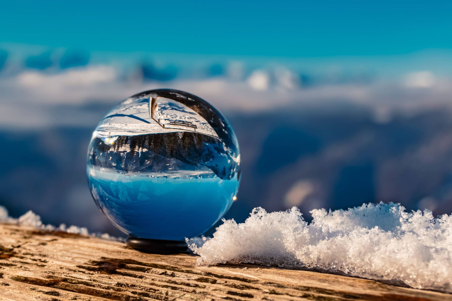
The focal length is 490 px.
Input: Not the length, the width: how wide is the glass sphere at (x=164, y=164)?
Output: 8.0 cm
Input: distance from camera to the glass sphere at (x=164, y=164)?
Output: 24.9 cm
